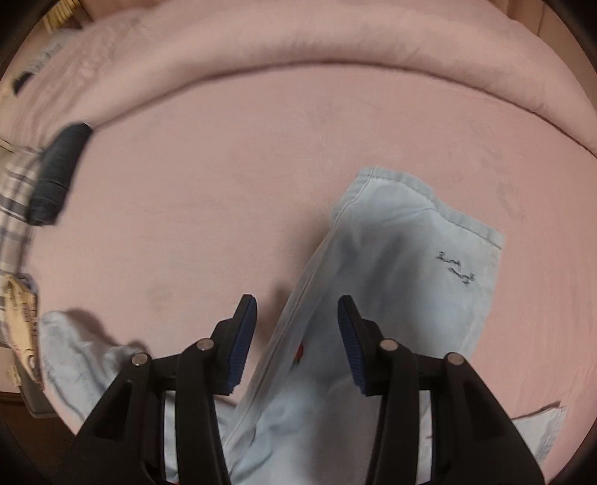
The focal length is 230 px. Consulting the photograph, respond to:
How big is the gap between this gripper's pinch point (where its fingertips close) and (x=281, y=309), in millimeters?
39

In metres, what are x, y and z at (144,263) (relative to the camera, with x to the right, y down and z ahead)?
(-0.159, 0.020, 0.197)

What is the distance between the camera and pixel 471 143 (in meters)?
0.170

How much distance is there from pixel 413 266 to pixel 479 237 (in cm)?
7.0

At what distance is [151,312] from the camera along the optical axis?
18.1 centimetres

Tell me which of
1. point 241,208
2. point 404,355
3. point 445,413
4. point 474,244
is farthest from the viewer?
point 241,208

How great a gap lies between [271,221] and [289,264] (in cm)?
3.9

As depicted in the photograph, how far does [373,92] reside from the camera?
0.670 feet

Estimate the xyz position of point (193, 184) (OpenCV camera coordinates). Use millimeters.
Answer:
(-108, -60, 211)

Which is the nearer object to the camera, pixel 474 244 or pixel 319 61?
pixel 474 244

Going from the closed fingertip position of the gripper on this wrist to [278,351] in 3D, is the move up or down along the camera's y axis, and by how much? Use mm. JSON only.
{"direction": "down", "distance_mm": 25}

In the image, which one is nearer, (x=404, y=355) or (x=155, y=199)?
(x=404, y=355)

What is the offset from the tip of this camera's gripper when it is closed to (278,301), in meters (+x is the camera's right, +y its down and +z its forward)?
(-0.016, 0.006, 0.036)

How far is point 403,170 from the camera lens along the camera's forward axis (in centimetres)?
17.5

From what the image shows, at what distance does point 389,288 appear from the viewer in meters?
0.144

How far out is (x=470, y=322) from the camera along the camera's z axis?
0.421ft

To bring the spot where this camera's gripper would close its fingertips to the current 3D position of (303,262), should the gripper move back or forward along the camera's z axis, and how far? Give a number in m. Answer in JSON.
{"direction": "forward", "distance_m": 0.041}

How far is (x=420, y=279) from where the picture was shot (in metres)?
0.139

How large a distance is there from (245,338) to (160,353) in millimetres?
146

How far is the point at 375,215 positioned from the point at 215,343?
0.134 meters

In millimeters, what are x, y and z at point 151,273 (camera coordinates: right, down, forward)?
(-145, 30, 192)

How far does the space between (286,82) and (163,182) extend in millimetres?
187

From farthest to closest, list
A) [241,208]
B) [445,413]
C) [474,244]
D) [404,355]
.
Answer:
[241,208] → [474,244] → [404,355] → [445,413]

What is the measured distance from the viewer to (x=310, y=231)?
0.176 m

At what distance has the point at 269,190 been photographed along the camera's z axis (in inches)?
7.55

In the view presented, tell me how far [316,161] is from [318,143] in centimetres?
2.2

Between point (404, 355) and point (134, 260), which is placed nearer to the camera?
point (404, 355)
